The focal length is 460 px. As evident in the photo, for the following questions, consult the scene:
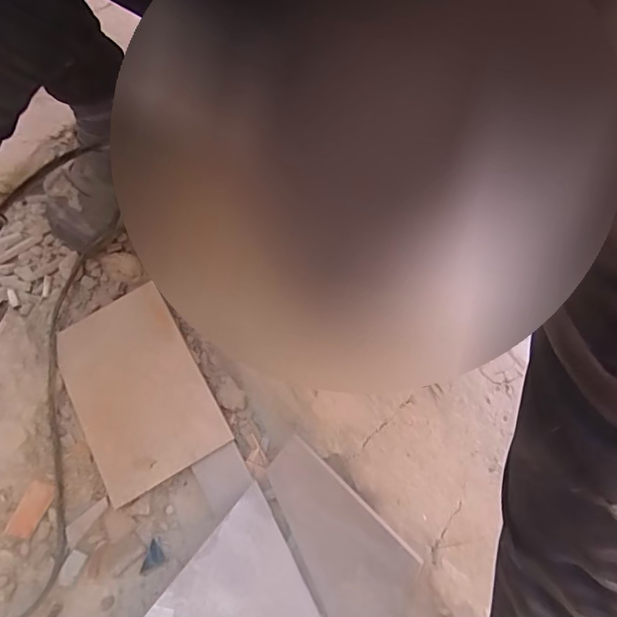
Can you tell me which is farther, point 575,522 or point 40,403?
point 40,403

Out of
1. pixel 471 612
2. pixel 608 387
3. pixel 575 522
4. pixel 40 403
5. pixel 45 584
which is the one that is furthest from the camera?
pixel 40 403

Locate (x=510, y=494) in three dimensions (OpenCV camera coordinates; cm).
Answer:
(10.3, 9.5, 23.6)

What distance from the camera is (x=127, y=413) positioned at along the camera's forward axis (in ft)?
1.73

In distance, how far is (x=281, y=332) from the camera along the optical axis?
20.84 inches

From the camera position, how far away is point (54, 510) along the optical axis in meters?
0.49

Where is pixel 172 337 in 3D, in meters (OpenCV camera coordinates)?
(-0.163, 0.035, 0.552)

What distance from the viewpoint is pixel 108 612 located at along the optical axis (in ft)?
1.52

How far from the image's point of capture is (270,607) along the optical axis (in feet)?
1.42

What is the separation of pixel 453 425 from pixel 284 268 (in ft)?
0.84

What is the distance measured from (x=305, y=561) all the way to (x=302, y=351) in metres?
0.21

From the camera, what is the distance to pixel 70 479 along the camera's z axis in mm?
504

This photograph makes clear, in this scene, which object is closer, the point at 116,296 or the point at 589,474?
the point at 589,474

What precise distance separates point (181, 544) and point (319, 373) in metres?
0.23

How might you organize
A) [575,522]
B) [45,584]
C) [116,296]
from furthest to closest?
[116,296] → [45,584] → [575,522]

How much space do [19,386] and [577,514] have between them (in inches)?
22.06

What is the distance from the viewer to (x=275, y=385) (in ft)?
1.73

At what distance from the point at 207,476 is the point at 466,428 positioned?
28.8 cm

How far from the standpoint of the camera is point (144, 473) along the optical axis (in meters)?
0.50

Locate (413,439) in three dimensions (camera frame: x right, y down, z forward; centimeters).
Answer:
(11.2, 13.9, 48.9)

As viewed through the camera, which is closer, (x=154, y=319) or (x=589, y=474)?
(x=589, y=474)

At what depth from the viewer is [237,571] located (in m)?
0.44

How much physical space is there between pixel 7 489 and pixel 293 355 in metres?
0.34
